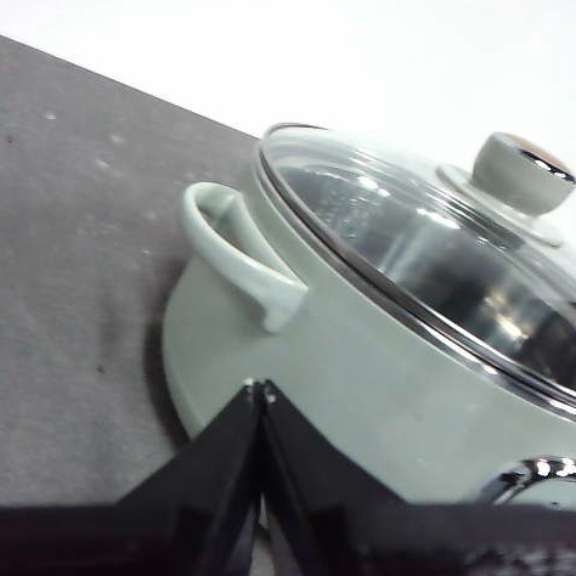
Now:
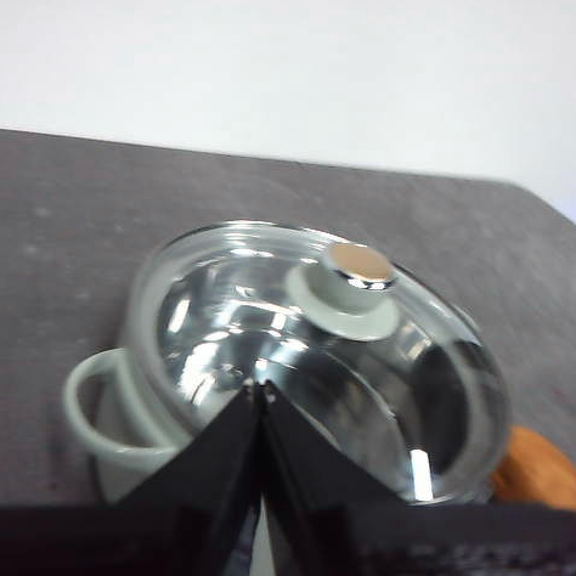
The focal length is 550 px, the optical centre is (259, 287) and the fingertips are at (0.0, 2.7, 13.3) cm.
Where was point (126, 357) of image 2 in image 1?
[245, 199]
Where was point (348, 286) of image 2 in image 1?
[532, 167]
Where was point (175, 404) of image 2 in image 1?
[322, 227]
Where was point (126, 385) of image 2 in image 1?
[248, 219]
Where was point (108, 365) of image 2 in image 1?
[224, 201]
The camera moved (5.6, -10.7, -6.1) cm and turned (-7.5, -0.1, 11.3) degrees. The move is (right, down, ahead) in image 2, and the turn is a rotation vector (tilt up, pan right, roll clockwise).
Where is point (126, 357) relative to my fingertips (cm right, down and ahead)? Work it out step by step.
In image 1: (245, 199)
Lens distortion: small
Without the rotation = (245, 199) rotated by (7.5, 0.1, -11.3) degrees = (221, 128)
Parallax in y = 128 - 357 = -229 px
Pixels from centre = 128 - 287 = -159 px
Depth = (focal length · move down - pixels from centre · move ahead) / parallax = (550 · (-10.7) - (-159) · (-6.1)) / (-229) = (-5885 - 969.9) / (-229) = -6854.9 / (-229) = 29.9 cm
Right of the camera = (x - centre x) · depth / focal length = (126 - 259) · 29.9 / 550 = -7.2 cm
Down from the camera = (y - centre y) · depth / focal length = (357 - 287) · 29.9 / 550 = 3.8 cm
Offset = (right, down, depth) - fingertips = (-7.2, 3.8, 29.9) - (0.0, 2.7, 13.3) = (-7.2, 1.1, 16.6) cm
Between the fingers? no
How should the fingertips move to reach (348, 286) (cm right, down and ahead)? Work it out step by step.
In image 1: (532, 167)
Lens distortion: small
Without the rotation = (532, 167) rotated by (7.5, 0.1, -11.3) degrees = (508, 35)
Parallax in y = 35 - 286 = -251 px
Pixels from centre = 35 - 287 = -252 px
Depth = (focal length · move down - pixels from centre · move ahead) / parallax = (550 · (-10.7) - (-252) · (-6.1)) / (-251) = (-5885 - 1537.2) / (-251) = -7422.2 / (-251) = 29.6 cm
Right of the camera = (x - centre x) · depth / focal length = (348 - 259) · 29.6 / 550 = 4.8 cm
Down from the camera = (y - centre y) · depth / focal length = (286 - 287) · 29.6 / 550 = -0.1 cm
Offset = (right, down, depth) - fingertips = (4.8, -0.1, 29.6) - (0.0, 2.7, 13.3) = (4.8, -2.8, 16.3) cm
Between the fingers? no
